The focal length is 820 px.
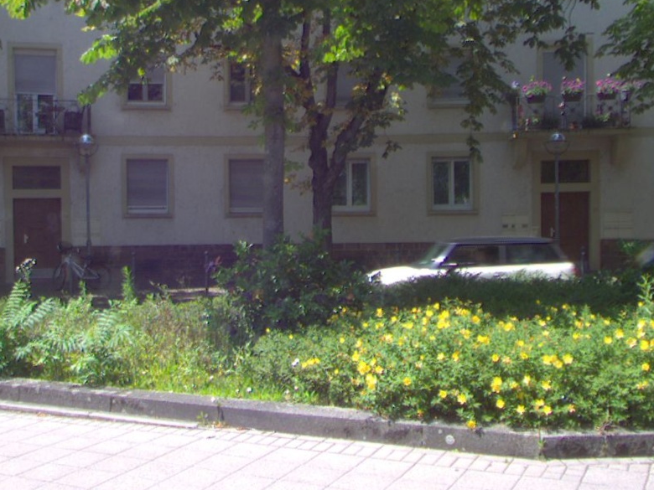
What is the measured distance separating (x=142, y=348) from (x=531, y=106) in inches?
775

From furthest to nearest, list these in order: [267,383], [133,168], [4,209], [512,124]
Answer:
[512,124], [133,168], [4,209], [267,383]

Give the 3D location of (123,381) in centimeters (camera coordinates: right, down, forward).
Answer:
(-172, 112, 682)

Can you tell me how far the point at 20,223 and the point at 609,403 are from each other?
792 inches

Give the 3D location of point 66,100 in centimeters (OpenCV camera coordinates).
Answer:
(-741, -399, 2265)

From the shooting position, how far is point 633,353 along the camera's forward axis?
5.63 metres

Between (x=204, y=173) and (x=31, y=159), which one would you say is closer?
(x=31, y=159)

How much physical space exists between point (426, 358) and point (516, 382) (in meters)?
0.58

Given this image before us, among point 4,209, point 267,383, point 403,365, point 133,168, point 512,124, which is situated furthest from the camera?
point 512,124

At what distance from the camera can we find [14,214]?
73.0 feet

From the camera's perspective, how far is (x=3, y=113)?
21165 mm

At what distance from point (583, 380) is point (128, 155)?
19620 millimetres

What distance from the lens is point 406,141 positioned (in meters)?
24.9

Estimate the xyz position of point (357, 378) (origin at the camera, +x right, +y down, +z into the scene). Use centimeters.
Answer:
(20, 91, 591)

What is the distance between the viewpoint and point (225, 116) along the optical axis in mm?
24029

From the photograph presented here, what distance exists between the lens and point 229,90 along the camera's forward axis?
2422cm

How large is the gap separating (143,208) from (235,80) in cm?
452

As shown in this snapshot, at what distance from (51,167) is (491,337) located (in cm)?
1926

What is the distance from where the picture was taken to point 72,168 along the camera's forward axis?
2274cm

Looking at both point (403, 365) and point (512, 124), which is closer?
point (403, 365)

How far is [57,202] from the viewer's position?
74.9 ft

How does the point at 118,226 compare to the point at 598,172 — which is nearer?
the point at 118,226

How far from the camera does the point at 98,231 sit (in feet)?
75.5
